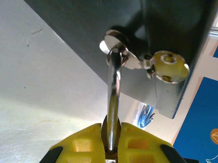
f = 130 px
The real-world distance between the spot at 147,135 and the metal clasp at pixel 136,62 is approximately 0.039 m.
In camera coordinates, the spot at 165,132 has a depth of 0.610 m.
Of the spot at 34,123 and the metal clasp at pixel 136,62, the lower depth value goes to the metal clasp at pixel 136,62.
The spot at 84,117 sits 0.160 m from the camera.
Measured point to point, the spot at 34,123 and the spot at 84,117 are 0.062 m apart.
